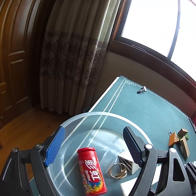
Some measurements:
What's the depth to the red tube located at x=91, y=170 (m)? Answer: 0.111 metres.
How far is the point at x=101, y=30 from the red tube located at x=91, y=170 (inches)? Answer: I get 31.3 inches.
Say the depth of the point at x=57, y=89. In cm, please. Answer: Somewhere near 88.2 centimetres.
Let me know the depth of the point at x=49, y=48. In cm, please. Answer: It's roughly 65.9 centimetres from the lens.
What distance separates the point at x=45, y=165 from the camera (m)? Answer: Maybe 0.051 metres.
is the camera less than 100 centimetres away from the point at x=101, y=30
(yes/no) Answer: yes
